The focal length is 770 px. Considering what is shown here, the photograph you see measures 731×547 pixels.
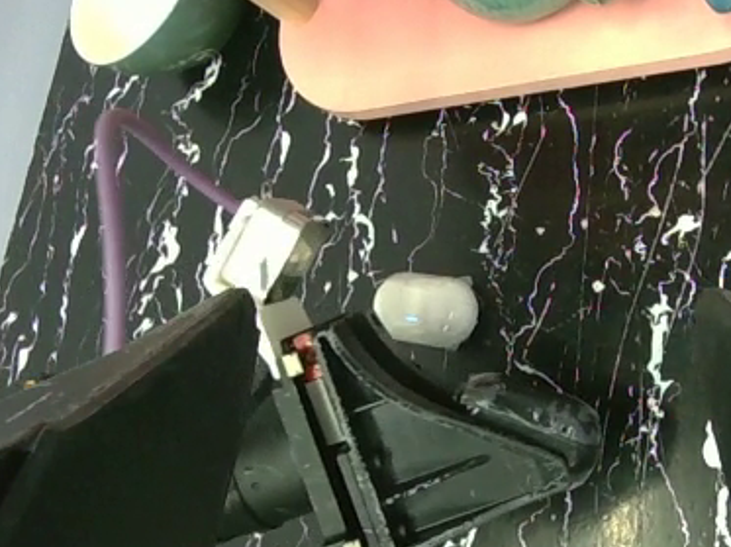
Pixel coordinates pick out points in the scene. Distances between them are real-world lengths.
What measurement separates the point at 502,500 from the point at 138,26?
517 millimetres

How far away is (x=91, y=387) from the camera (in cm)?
10.5

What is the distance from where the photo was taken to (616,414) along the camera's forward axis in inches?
14.86

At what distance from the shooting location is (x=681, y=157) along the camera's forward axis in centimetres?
38.2

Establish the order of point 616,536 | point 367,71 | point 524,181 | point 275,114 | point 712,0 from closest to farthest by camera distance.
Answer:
point 712,0 < point 616,536 < point 524,181 < point 367,71 < point 275,114

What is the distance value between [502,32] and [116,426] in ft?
1.274

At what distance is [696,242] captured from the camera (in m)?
0.369

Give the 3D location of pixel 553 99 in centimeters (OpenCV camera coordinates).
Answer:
(11.1, -10.3, 44.0)

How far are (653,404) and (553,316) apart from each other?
0.072m

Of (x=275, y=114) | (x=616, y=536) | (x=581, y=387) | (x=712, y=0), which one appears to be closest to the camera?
(x=712, y=0)

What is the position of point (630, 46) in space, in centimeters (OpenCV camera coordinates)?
(13.9, -12.0, 38.4)

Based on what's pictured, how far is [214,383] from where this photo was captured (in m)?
0.134

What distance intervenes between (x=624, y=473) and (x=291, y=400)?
0.168 meters

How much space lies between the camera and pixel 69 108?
777 mm

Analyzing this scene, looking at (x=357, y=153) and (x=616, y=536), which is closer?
(x=616, y=536)

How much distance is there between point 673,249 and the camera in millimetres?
375

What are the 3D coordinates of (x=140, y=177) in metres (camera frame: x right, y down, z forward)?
(-0.188, -0.082, 0.676)

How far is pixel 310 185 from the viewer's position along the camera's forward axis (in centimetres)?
54.8

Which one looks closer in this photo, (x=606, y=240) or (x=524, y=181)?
(x=606, y=240)

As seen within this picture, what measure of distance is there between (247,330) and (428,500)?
0.203m

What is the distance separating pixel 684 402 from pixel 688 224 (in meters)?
0.089

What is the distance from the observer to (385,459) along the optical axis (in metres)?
0.332

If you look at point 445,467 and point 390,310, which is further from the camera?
point 390,310
